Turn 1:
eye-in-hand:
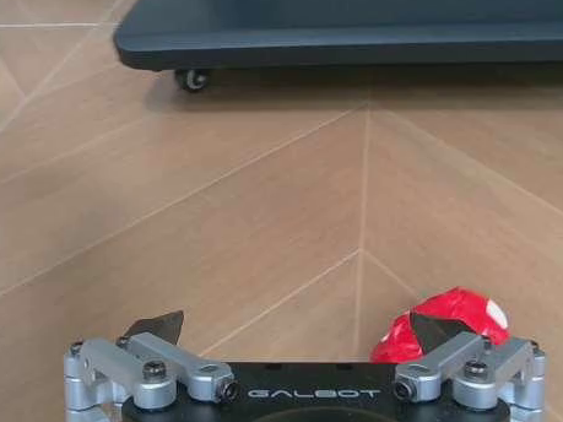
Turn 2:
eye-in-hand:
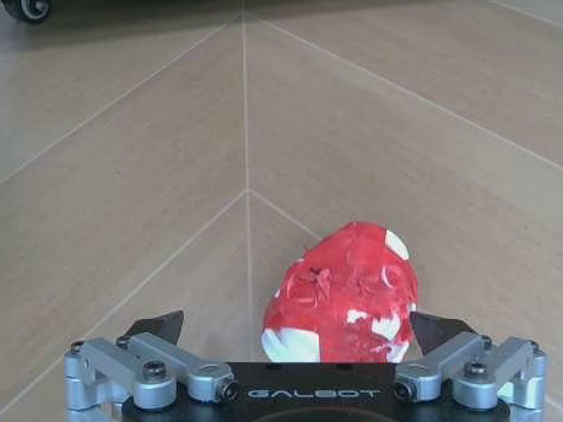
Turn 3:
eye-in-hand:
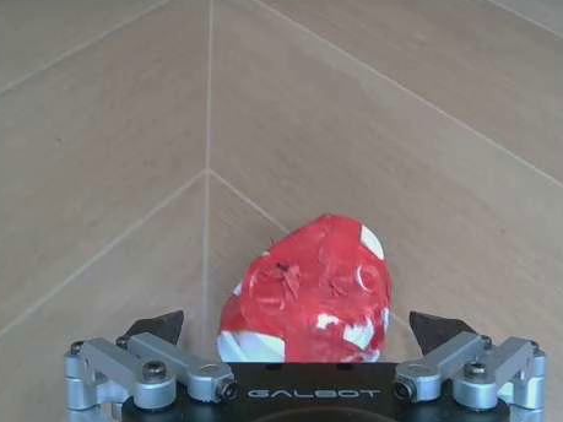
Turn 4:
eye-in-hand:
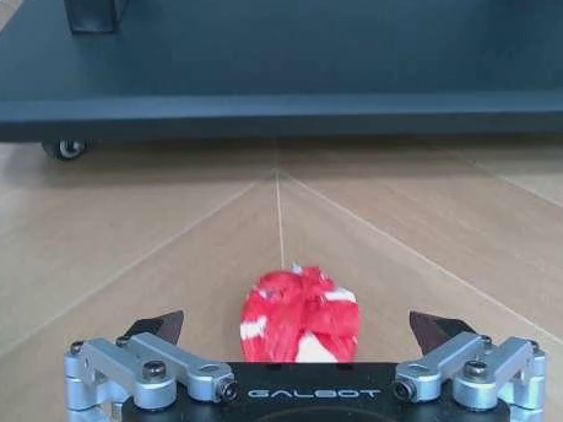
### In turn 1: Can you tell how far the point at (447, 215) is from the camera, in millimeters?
~379 millimetres

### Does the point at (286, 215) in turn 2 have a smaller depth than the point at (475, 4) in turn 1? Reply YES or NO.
YES

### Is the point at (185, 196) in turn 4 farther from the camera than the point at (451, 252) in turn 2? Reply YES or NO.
YES

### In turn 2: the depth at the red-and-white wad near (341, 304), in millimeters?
~224 millimetres

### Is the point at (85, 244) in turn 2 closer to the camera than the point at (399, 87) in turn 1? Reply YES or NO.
YES

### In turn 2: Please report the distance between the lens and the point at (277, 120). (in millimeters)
~351 millimetres

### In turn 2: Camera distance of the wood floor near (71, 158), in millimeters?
~341 millimetres

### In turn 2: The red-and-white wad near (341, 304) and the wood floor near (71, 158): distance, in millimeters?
~229 millimetres

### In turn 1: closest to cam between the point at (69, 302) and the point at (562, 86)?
the point at (69, 302)

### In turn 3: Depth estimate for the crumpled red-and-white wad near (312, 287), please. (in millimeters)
~203 millimetres

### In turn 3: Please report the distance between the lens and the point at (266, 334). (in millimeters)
~192 millimetres

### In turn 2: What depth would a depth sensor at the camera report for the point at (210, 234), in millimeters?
~299 millimetres

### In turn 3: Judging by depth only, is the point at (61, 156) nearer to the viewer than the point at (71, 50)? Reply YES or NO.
YES

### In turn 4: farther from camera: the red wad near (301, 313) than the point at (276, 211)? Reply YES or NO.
NO

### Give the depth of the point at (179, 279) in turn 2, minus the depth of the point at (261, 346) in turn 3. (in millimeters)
92 millimetres

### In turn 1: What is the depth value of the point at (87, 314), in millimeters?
~339 millimetres

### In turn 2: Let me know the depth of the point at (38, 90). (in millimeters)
~387 millimetres

